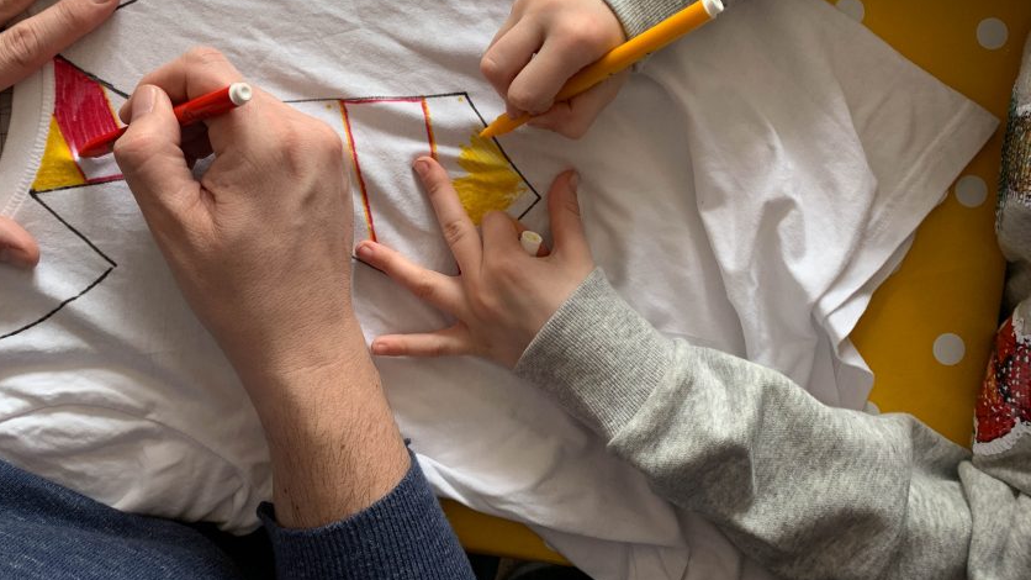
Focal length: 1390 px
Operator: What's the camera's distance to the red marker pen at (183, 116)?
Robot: 52.5 cm
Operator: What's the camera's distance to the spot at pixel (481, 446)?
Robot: 57.3 cm
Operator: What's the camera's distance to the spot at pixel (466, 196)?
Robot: 58.0 cm
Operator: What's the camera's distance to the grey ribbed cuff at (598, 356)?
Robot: 54.8 cm
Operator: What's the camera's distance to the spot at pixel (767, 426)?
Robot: 55.6 cm
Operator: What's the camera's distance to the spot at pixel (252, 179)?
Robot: 52.5 cm
